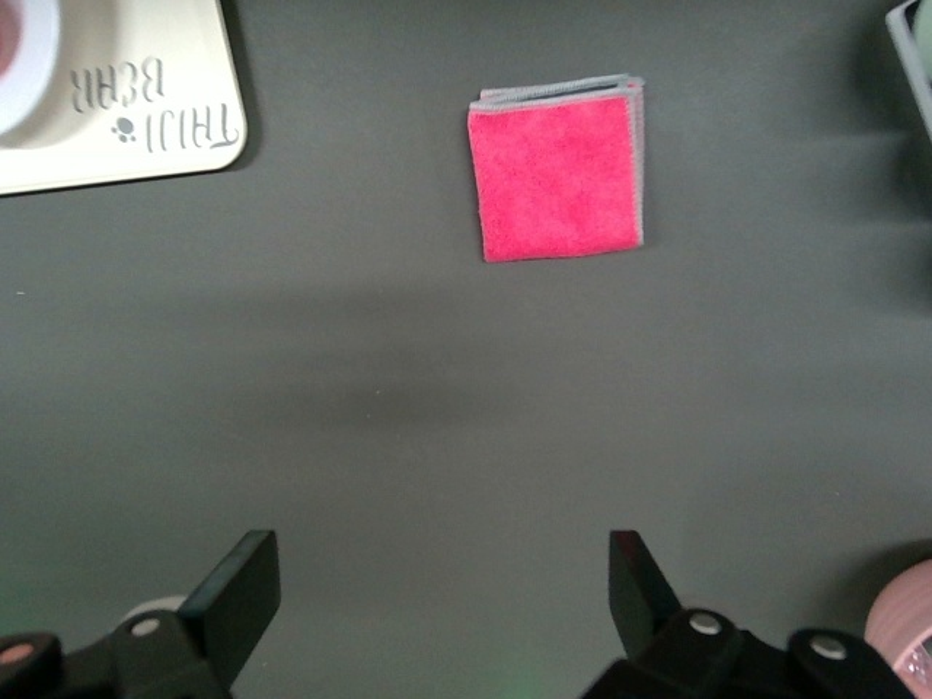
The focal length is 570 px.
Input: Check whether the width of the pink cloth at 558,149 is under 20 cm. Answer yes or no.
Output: yes
